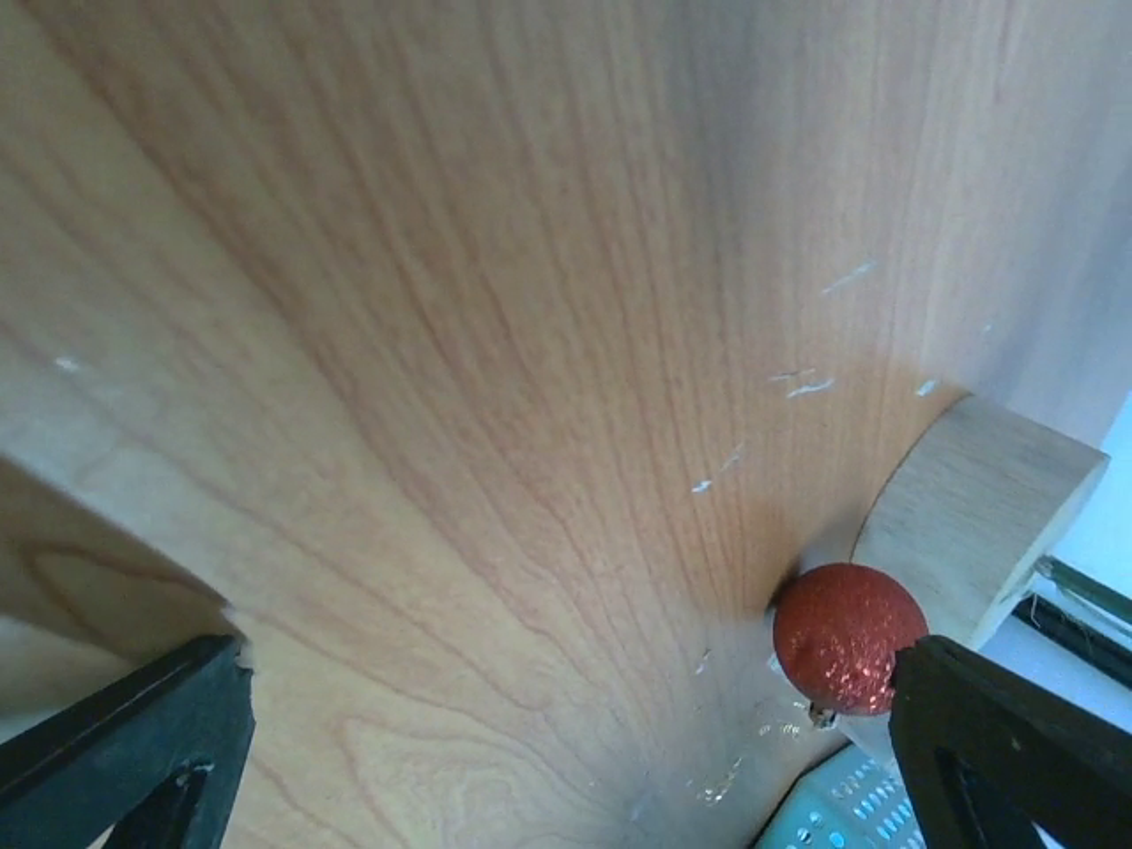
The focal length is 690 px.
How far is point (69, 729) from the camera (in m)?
0.07
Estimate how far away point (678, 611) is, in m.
0.19
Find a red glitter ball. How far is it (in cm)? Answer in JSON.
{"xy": [842, 618], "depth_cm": 21.7}
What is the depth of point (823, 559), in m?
0.26
